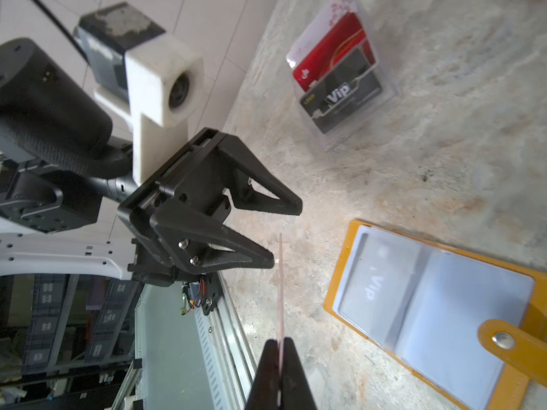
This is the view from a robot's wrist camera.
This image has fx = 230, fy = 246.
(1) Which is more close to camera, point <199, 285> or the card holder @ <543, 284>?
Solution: The card holder @ <543, 284>.
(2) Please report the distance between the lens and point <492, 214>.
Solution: 17.8 centimetres.
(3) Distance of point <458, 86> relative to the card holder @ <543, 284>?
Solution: 16.7 centimetres.
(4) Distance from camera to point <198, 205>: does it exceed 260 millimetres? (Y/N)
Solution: N.
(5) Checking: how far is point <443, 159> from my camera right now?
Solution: 21.3 centimetres.
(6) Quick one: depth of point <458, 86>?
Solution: 22.0 centimetres.
